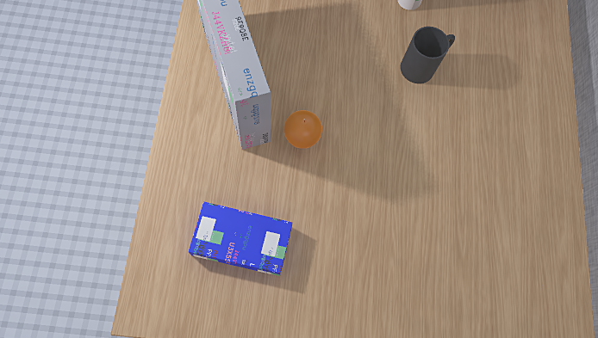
How far from the camera would you say the box at pixel (234, 59) is? Roughly is fine.
0.81 m

Estimate the real-world distance between the box at pixel (234, 59) and the mug at pixel (429, 46). Roughly is fine.
0.44 m

How far off is the spot at (248, 81) from whoever took this picture? Roughly is fine.
0.80 m

Looking at this photo, what's the depth of the mug at pixel (429, 46)? Roughly is fine.
1.03 m

How far from the camera would you say the spot at (210, 20) is? Roughly is fine.
0.83 m

Camera-to-spot at (579, 118) range? Roughly is fine.
1.14 m

How far is the spot at (194, 35) from where the picture was taken? Roughly is fine.
1.06 m

which one is more distant the spot at (253, 58) or the spot at (143, 130)
the spot at (143, 130)

